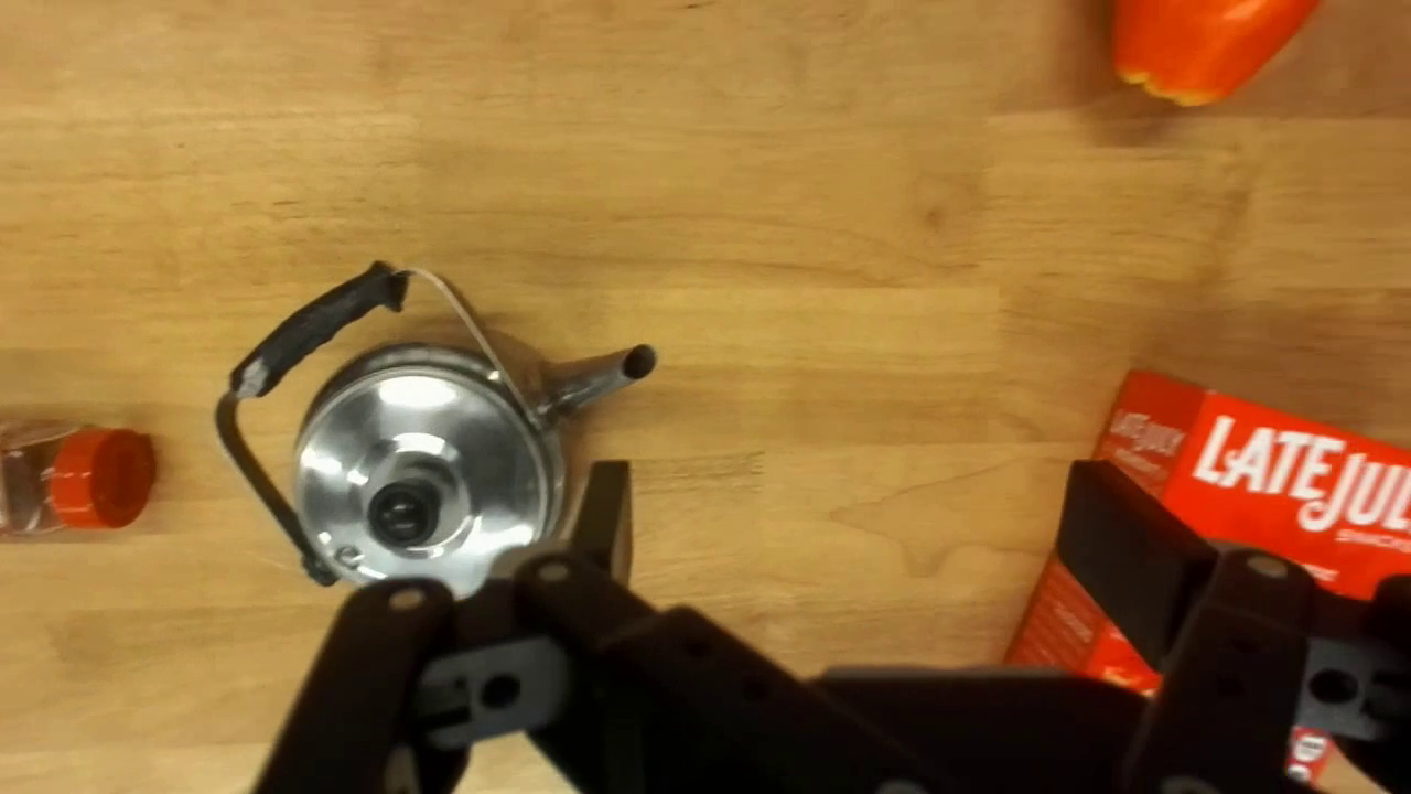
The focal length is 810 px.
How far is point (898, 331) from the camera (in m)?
0.385
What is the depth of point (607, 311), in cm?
37.4
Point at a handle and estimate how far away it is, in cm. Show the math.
Pixel: (369, 290)
Edges: (230, 384), (407, 274)
Span in pixels = sqrt((407 - 230)**2 + (384 - 274)**2) = 208 px
Real span ~ 7.8 cm
Depth = focal length * real span / span in pixels = 810 * 7.8 / 208 = 30.4 cm
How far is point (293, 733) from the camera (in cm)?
8.3
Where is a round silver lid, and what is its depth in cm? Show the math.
Pixel: (428, 472)
Edges: (297, 463), (559, 493)
Span in pixels = sqrt((559 - 297)**2 + (493 - 463)**2) = 264 px
Real span ~ 9.8 cm
Depth = focal length * real span / span in pixels = 810 * 9.8 / 264 = 30.1 cm
